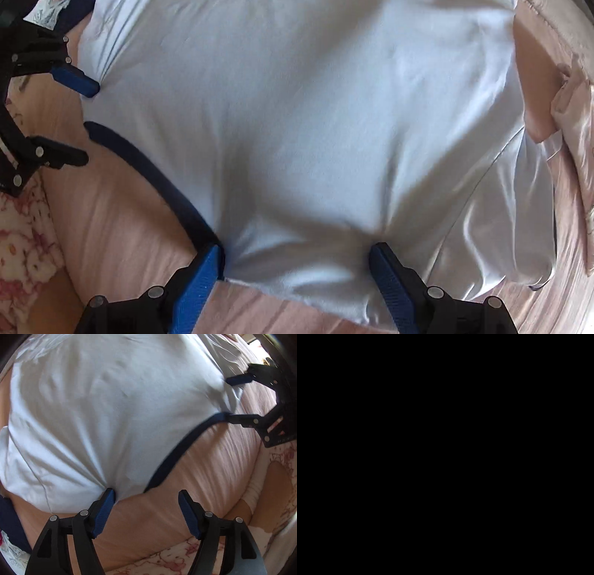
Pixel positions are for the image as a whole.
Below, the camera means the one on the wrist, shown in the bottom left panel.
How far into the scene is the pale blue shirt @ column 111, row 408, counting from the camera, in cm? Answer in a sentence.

From where the picture was taken, the pale blue shirt @ column 111, row 408 is about 10.7 cm away.

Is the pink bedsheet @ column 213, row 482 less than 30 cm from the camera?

yep

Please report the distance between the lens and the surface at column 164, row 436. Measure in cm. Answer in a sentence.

Seen from the camera, the surface at column 164, row 436 lies at a depth of 11.4 cm.

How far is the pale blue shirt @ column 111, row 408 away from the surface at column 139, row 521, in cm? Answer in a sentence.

A string stretched from the pale blue shirt @ column 111, row 408 to the surface at column 139, row 521 would measure 12.7 cm.

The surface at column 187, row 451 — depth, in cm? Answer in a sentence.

The depth of the surface at column 187, row 451 is 12.1 cm.

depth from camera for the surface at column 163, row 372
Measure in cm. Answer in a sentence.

From the viewpoint of this photo, the surface at column 163, row 372 is 11.3 cm away.

